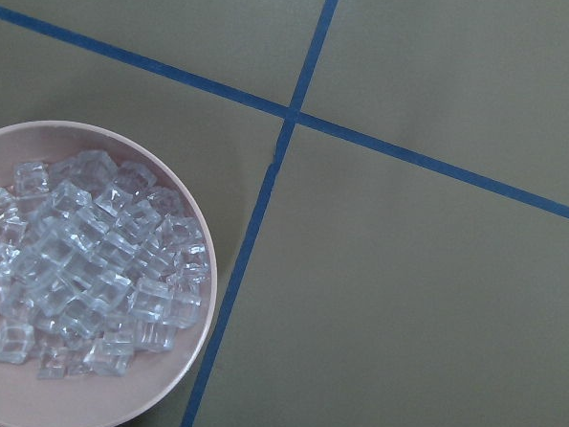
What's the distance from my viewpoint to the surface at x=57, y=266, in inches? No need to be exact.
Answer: 13
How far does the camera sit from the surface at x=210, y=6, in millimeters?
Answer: 369
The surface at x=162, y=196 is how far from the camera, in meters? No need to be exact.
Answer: 0.33
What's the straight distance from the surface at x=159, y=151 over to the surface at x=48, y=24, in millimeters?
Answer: 137
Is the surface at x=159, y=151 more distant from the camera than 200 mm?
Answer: yes
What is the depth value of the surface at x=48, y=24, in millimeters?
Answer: 363
